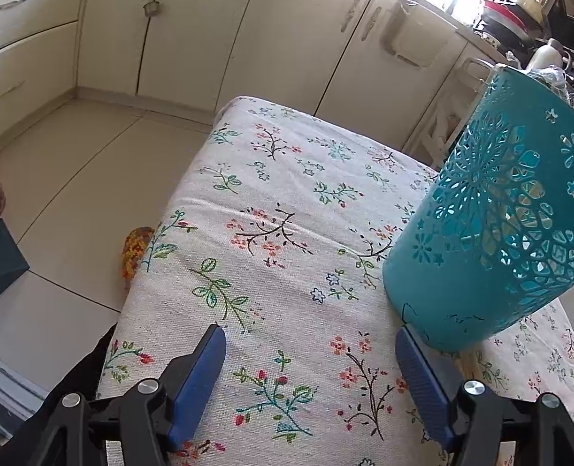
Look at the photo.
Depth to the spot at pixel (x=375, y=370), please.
13.8 cm
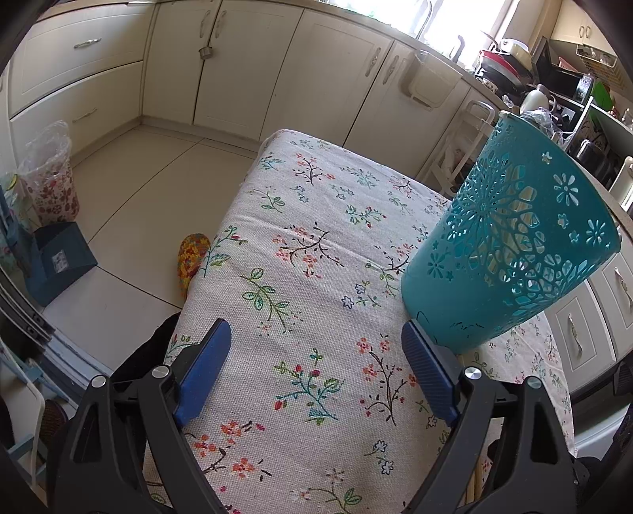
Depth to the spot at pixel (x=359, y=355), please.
13.9 cm
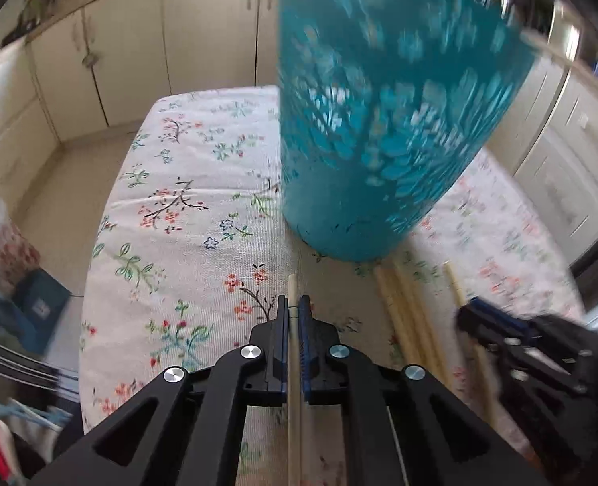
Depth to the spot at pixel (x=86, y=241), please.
58.3 cm
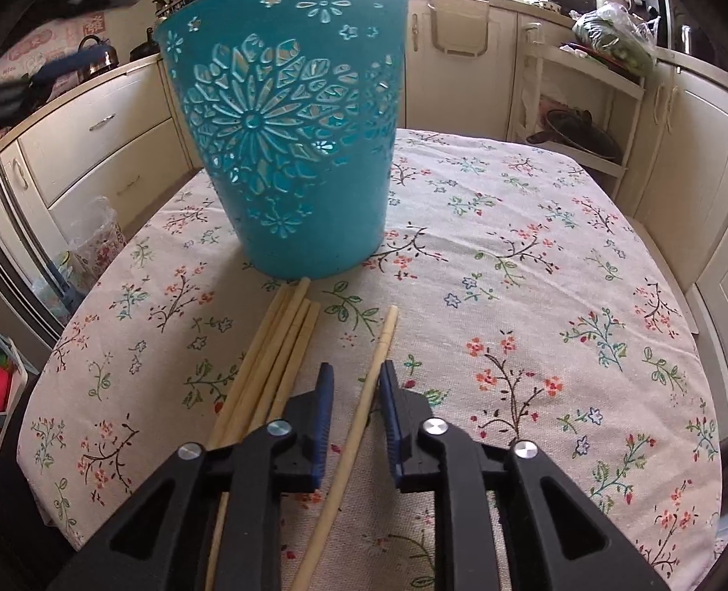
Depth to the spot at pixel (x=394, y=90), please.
11.5 cm
